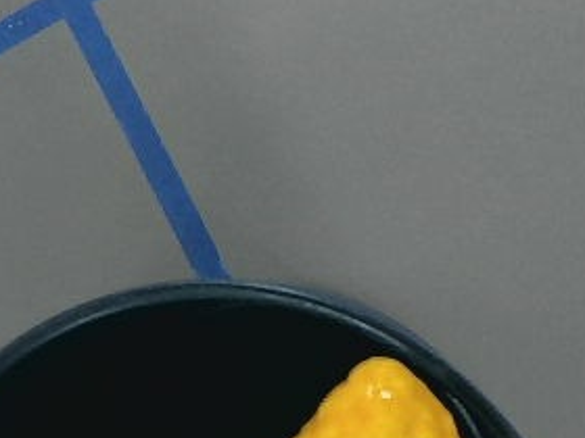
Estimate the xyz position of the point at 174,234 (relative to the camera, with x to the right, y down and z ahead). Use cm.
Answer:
(-3.8, 0.5, 31.4)

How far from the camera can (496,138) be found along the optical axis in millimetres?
302

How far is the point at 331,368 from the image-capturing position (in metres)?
0.288

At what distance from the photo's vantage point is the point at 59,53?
1.044 ft

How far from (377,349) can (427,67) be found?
0.107 m

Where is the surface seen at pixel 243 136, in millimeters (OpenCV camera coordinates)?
(-16, -27, 311)

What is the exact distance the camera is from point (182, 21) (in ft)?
1.028

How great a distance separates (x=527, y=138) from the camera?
0.988 feet

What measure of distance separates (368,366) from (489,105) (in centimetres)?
15.3

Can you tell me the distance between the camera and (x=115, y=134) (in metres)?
0.316

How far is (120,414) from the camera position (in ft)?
1.003

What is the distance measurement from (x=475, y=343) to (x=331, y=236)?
0.056 metres

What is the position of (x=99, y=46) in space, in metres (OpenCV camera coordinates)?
(-0.064, -0.057, 0.317)

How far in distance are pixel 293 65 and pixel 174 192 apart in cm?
5.7

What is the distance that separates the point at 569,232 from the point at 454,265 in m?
0.037

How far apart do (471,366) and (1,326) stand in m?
0.154

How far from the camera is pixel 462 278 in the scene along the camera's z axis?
30.4cm

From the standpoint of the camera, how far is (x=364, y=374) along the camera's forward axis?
0.557 feet
